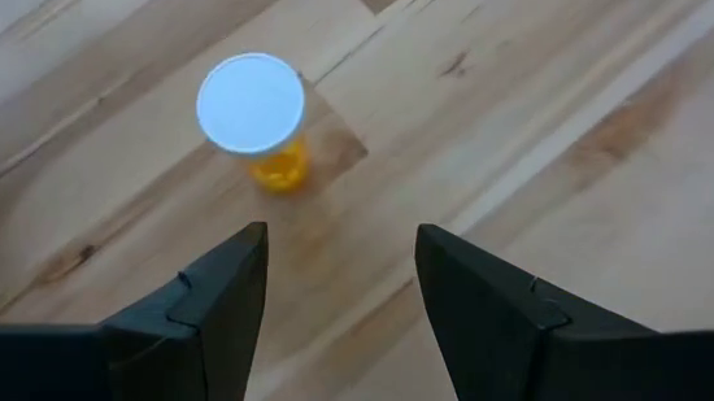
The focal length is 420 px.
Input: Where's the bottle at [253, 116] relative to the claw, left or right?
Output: left
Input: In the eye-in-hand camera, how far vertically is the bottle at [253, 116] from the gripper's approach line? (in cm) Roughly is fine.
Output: up 3
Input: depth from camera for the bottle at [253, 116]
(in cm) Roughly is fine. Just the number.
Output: 10
